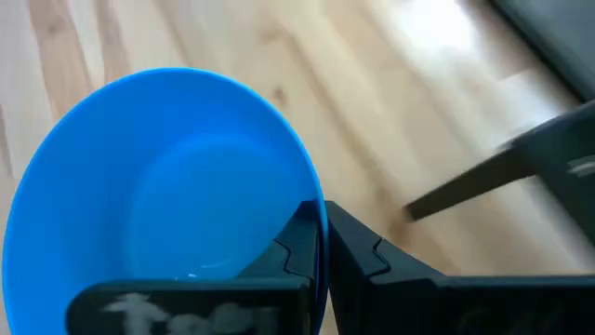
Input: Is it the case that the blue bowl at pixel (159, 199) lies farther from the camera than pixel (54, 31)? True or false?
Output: false
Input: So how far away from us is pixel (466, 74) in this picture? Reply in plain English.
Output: Pixel (466, 74) is at a depth of 32.5cm.
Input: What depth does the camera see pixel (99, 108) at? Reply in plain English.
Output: Pixel (99, 108) appears at a camera distance of 11.6cm.
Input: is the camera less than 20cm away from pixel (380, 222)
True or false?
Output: false
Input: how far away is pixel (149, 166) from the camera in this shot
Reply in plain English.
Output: The estimated depth of pixel (149, 166) from the camera is 14.1cm.
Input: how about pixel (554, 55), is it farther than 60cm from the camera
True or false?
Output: false
